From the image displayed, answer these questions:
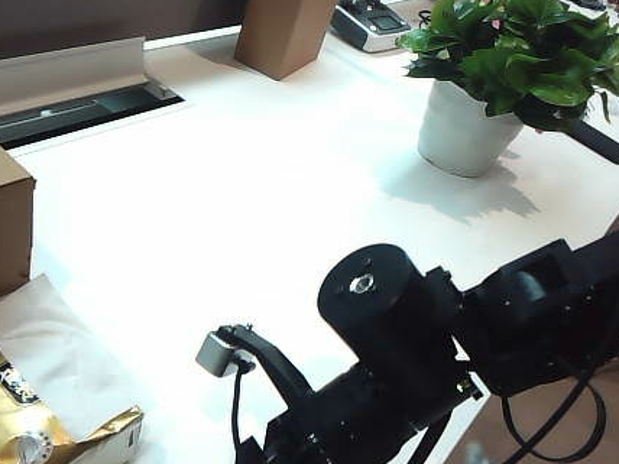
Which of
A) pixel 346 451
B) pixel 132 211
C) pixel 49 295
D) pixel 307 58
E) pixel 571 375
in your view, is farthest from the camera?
pixel 307 58

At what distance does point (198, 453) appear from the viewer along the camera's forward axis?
0.52m

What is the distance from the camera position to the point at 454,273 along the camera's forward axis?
818 mm

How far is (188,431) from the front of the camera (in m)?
0.53

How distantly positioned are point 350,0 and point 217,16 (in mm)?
385

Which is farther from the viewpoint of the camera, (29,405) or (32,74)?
(32,74)

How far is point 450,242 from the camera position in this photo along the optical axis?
34.33 inches

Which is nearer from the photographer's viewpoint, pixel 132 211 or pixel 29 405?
pixel 29 405

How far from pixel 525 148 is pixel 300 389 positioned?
35.45 inches

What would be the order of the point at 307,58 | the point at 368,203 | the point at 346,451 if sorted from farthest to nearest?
the point at 307,58
the point at 368,203
the point at 346,451

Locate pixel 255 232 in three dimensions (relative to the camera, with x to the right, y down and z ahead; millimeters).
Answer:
(-63, 0, 757)

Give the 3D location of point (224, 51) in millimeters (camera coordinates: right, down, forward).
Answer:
(-147, -315, 1128)

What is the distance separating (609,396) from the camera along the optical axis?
199.1 centimetres

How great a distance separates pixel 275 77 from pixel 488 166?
37.5 centimetres

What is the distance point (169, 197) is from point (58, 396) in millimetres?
350

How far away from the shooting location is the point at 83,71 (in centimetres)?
88.0

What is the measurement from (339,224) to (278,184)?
98mm

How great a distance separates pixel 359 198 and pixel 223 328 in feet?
1.54

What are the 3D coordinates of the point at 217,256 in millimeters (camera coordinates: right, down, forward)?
(-99, 27, 701)

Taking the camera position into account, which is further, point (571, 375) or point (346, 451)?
point (346, 451)

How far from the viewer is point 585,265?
394 mm

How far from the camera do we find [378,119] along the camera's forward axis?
3.620 ft

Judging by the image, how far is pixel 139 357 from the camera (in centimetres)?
56.7
